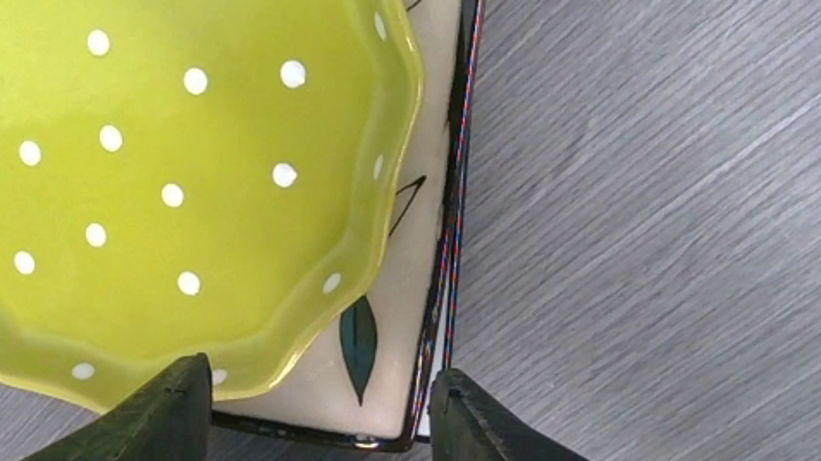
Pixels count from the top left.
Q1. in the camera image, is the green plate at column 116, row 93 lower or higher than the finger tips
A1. Higher.

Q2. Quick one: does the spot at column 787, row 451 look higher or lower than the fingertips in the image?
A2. Lower.

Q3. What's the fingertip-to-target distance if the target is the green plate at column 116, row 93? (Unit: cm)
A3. Around 12.7 cm.

